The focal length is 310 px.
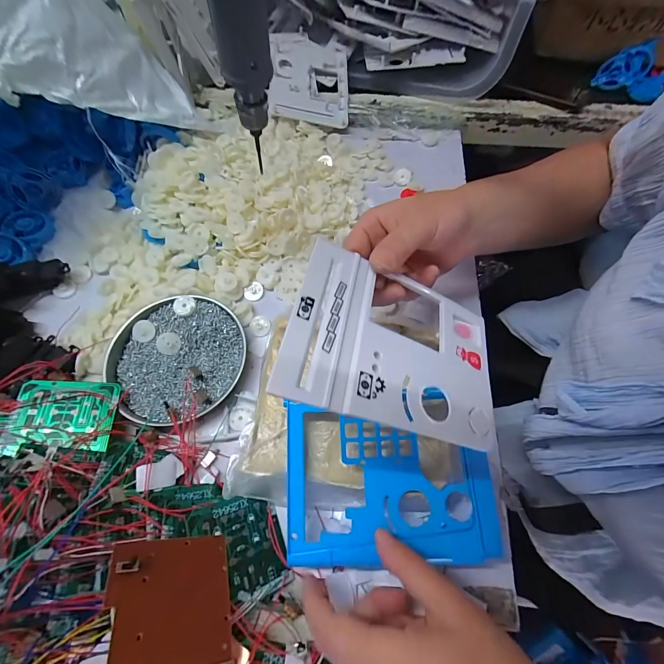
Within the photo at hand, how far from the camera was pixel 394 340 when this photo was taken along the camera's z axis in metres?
0.192

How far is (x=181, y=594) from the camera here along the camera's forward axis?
0.671ft

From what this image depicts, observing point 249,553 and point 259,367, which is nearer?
point 249,553

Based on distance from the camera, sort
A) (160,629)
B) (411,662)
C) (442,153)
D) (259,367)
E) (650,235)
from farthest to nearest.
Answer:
(442,153), (259,367), (650,235), (160,629), (411,662)

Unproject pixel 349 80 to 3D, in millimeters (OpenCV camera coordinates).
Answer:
(29, -421, 527)

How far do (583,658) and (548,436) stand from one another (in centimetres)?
78.0

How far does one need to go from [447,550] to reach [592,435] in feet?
0.427

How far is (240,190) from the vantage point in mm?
389

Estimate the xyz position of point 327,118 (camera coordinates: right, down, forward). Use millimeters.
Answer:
(-6, -328, 484)

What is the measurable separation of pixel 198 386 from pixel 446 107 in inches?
21.41

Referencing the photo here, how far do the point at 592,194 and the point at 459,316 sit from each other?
0.697 ft

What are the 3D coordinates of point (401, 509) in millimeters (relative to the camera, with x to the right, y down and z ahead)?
(53, 137, 242)

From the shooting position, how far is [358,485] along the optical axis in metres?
0.254

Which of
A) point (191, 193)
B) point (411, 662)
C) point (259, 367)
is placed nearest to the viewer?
point (411, 662)

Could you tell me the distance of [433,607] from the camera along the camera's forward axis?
17.7cm

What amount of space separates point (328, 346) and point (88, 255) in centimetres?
37.6

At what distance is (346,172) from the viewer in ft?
1.482

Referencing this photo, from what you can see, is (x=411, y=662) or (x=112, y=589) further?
(x=112, y=589)

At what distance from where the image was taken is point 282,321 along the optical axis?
322mm

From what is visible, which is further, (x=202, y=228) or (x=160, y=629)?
(x=202, y=228)

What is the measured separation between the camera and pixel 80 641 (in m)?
0.173

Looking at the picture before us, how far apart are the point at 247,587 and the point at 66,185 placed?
0.521 m

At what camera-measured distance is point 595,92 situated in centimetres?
52.0
